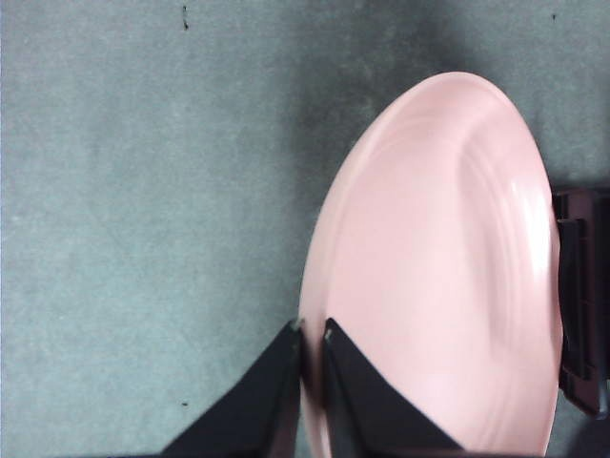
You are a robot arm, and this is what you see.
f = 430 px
depth of the plate at (448, 277) = 211 mm
far object the surface at (273, 200) vs the surface at (347, 221) = the surface at (273, 200)
distance from the plate at (448, 277) to the surface at (212, 258) = 152 mm
range to the surface at (212, 258) = 285 mm
distance from camera to the surface at (457, 87) = 176 mm
distance from camera to the surface at (385, 273) = 176 mm
the surface at (16, 186) depth value = 292 mm
